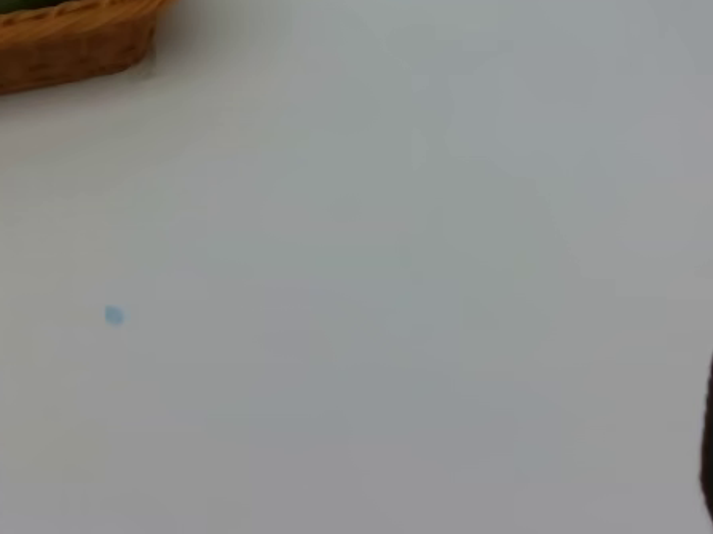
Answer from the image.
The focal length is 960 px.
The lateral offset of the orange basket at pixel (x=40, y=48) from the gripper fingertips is 0.138 metres left.
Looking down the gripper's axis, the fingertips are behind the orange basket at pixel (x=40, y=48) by 0.373 metres.
